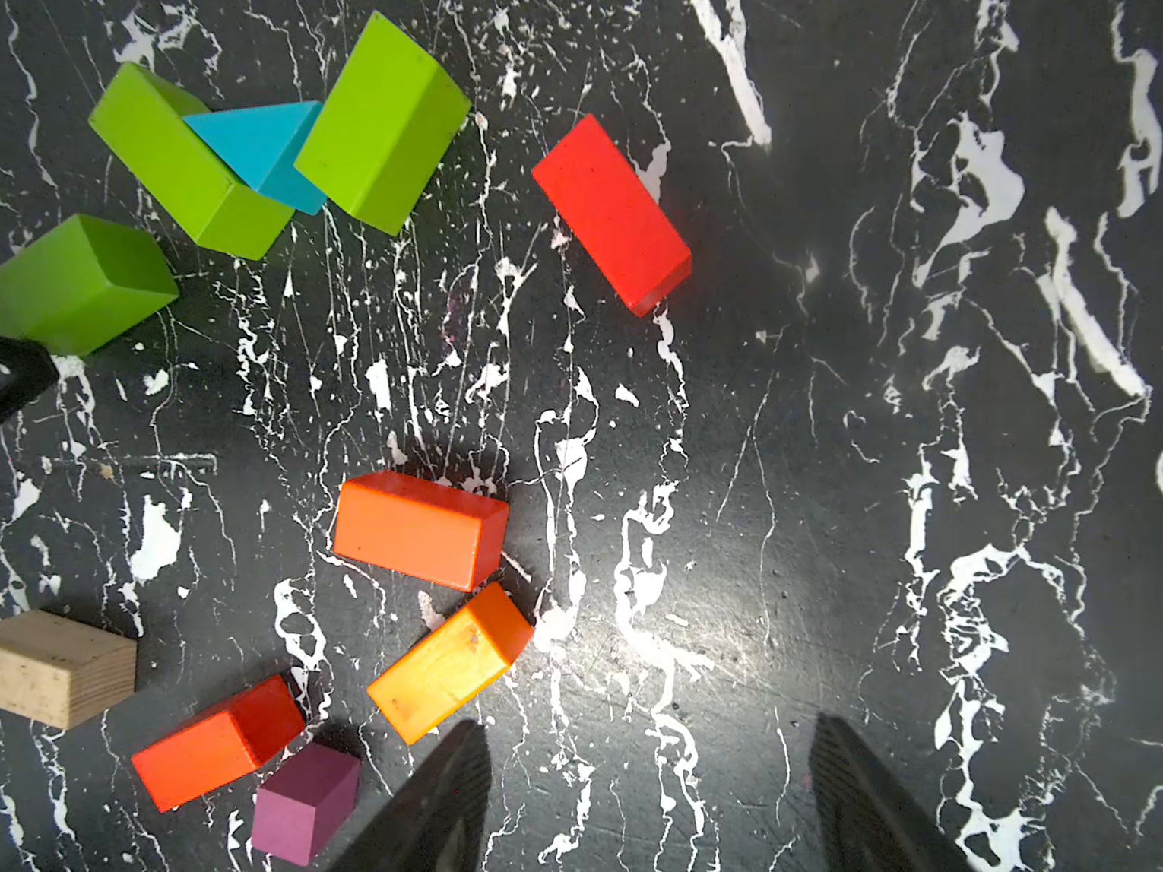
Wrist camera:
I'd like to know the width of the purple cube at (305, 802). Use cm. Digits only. 4.1
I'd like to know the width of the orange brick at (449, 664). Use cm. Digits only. 3.1
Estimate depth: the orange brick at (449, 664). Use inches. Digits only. 8.2
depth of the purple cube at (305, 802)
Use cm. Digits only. 22.6
